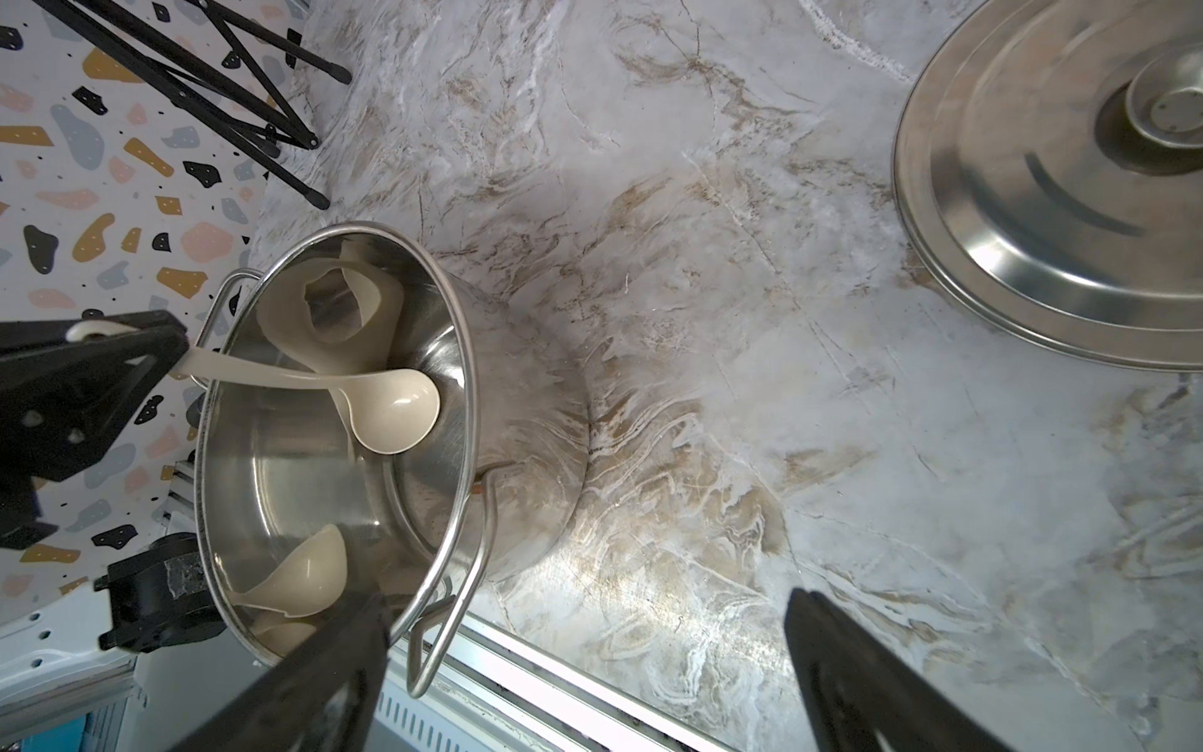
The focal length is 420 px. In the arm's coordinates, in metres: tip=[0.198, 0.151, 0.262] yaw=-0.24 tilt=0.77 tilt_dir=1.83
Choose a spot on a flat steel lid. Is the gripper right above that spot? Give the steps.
Flat steel lid: at (1054, 195)
Spot straight below the gripper: (735, 510)
Error right in the picture ~ 0.197 m
Error up in the picture ~ 0.182 m
Picture right, in the arm's axes = (cos(yaw), sin(yaw)) = (cos(-0.24), sin(-0.24)) = (0.971, -0.238)
Picture up, in the arm's axes = (-sin(yaw), cos(yaw)) = (0.238, 0.971)
Move = error right * picture right + error up * picture up = 0.197 * (0.971, -0.238) + 0.182 * (0.238, 0.971) = (0.235, 0.130) m
New position = tip + move = (0.198, 0.151) + (0.235, 0.130) = (0.433, 0.281) m
Distance to move = sqrt(0.235**2 + 0.130**2) = 0.269 m
Lined up (within 0.02 m)? 0.269 >= 0.02, so no
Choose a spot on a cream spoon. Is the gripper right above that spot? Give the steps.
Cream spoon: at (398, 410)
Spot straight below the gripper: (735, 510)
Error right in the picture ~ -0.323 m
Error up in the picture ~ 0.078 m
Picture right, in the arm's axes = (cos(yaw), sin(yaw)) = (cos(-0.24), sin(-0.24)) = (0.971, -0.238)
Picture up, in the arm's axes = (-sin(yaw), cos(yaw)) = (0.238, 0.971)
Move = error right * picture right + error up * picture up = -0.323 * (0.971, -0.238) + 0.078 * (0.238, 0.971) = (-0.295, 0.153) m
New position = tip + move = (0.198, 0.151) + (-0.295, 0.153) = (-0.097, 0.304) m
Distance to move = sqrt((-0.295)**2 + 0.153**2) = 0.332 m
Lined up (within 0.02 m)? 0.332 >= 0.02, so no
